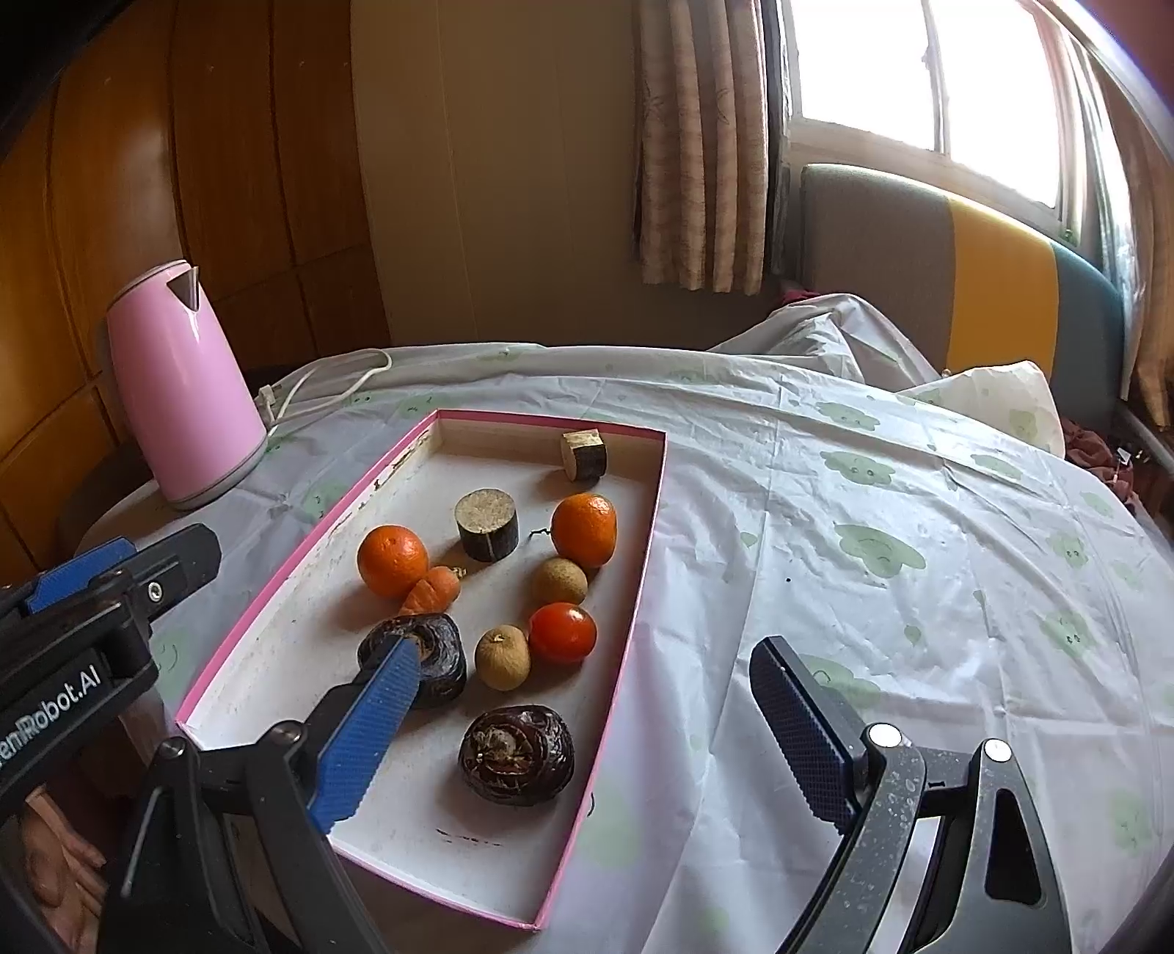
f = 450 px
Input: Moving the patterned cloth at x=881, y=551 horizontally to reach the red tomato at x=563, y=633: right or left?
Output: Left.
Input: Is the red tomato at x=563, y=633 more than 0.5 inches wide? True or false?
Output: True.
